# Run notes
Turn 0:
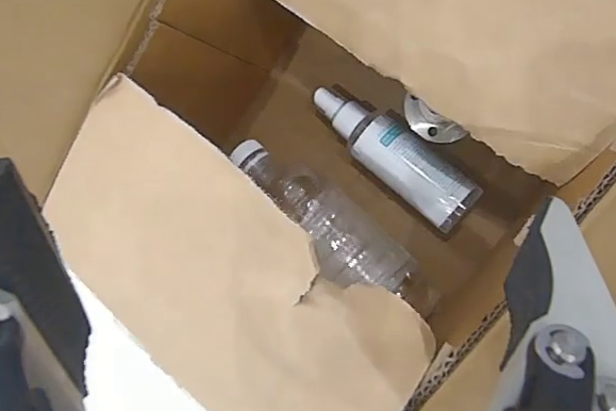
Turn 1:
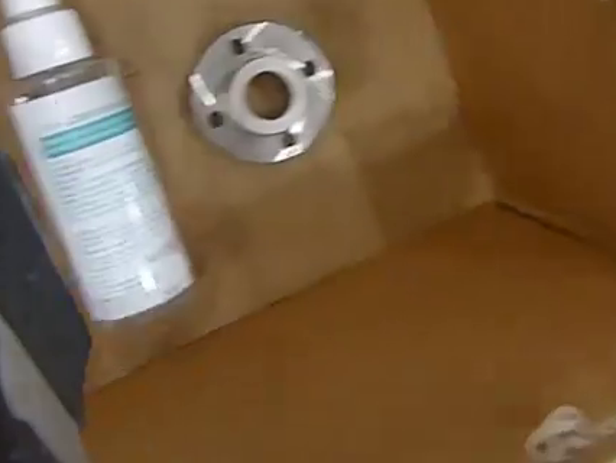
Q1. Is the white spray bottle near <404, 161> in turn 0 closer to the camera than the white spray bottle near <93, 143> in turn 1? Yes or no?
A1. no

